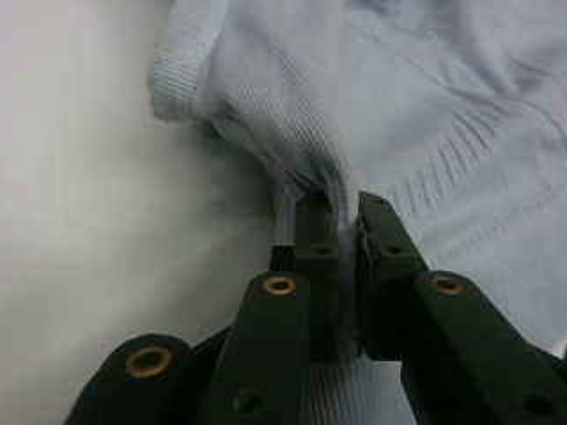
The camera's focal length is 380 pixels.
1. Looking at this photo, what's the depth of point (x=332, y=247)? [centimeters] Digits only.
8.3
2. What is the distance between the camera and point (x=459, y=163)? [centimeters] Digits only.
17.6
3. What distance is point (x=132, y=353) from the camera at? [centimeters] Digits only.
6.2
